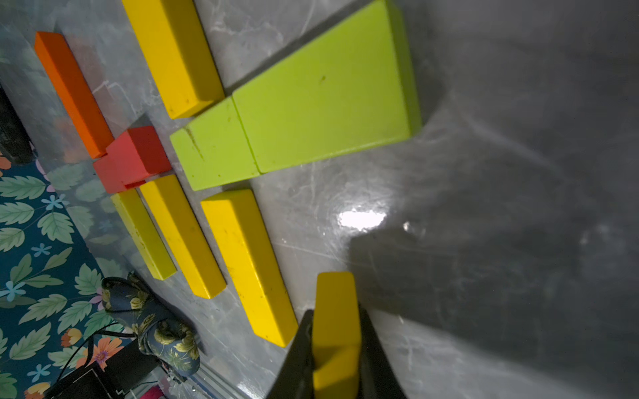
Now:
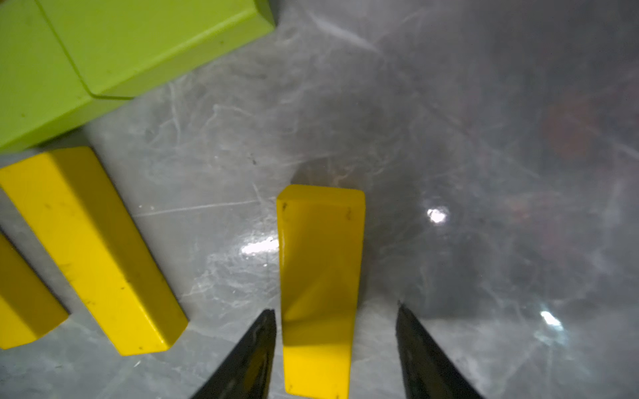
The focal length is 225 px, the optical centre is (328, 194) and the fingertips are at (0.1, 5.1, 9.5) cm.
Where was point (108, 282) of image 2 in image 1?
[254, 289]
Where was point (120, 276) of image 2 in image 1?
[261, 288]
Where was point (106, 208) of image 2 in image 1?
[257, 238]
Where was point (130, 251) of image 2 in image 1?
[268, 271]
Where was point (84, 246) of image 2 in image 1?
[242, 262]
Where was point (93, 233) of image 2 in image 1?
[248, 256]
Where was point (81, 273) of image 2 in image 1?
[239, 276]
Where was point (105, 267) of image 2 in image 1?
[252, 279]
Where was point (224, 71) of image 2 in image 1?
[360, 157]
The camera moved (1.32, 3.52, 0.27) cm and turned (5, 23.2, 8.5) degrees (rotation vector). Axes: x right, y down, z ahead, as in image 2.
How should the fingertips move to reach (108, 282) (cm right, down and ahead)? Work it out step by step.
In image 1: (254, 289)
Lens distortion: small
Corrected for the turn = (254, 289) rotated by (-5, -23.2, -8.5) degrees = (146, 363)
Shift in y = 363 - 282 = 81 px
Pixels from centre = 363 - 194 = 169 px
Depth = (focal length * move down - pixels from centre * move ahead) / shift = (225 * 3.52 - 169 * 0.27) / 81 = (792 - 45.63) / 81 = 746.37 / 81 = 9.2 cm
Right of the camera ≈ -9.1 cm
Down from the camera ≈ 3.4 cm
Offset = (right, down, depth) - fingertips = (-9.1, 3.4, 9.2) - (0.1, 5.1, 9.5) = (-9.2, -1.7, -0.3) cm
Between the fingers? no
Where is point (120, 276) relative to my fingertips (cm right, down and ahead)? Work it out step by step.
In image 1: (261, 288)
Lens distortion: small
Corrected for the turn = (261, 288) rotated by (-5, -23.2, -8.5) degrees = (157, 358)
Shift in y = 358 - 276 = 82 px
Pixels from centre = 358 - 194 = 164 px
Depth = (focal length * move down - pixels from centre * move ahead) / shift = (225 * 3.52 - 164 * 0.27) / 82 = (792 - 44.28) / 82 = 747.72 / 82 = 9.1 cm
Right of the camera ≈ -8.5 cm
Down from the camera ≈ 3.1 cm
Offset = (right, down, depth) - fingertips = (-8.5, 3.1, 9.1) - (0.1, 5.1, 9.5) = (-8.6, -2.0, -0.4) cm
Between the fingers? no
